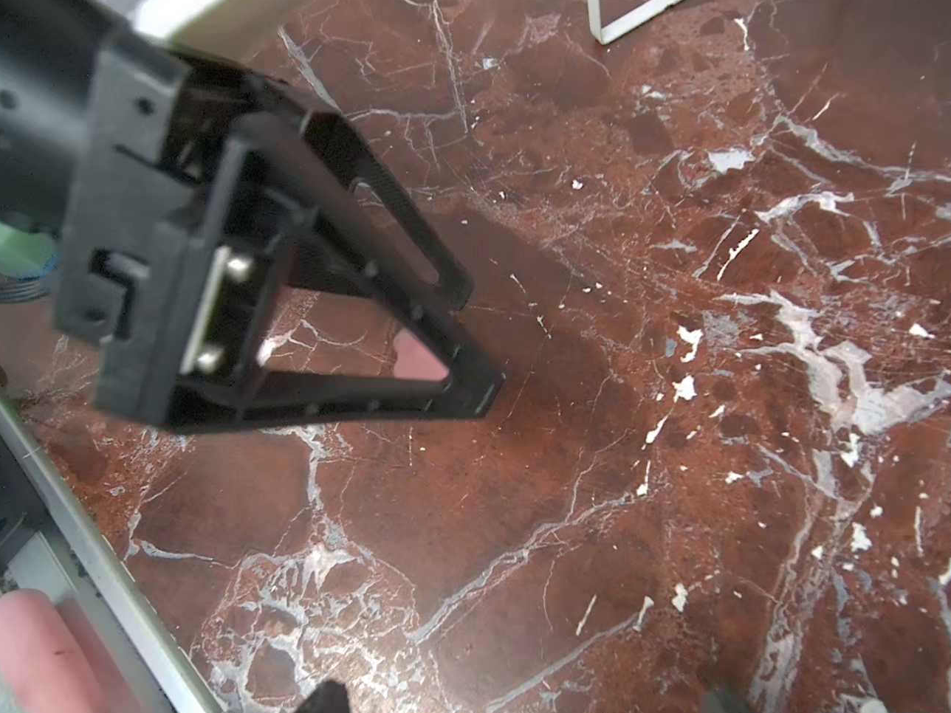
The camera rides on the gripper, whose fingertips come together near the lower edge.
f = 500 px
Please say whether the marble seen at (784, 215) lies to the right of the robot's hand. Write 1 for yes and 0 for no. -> 1
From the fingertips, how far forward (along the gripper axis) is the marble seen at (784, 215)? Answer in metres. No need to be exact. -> 0.19
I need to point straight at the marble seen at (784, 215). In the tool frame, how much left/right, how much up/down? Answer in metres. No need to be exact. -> 0.13 right and 0.06 up
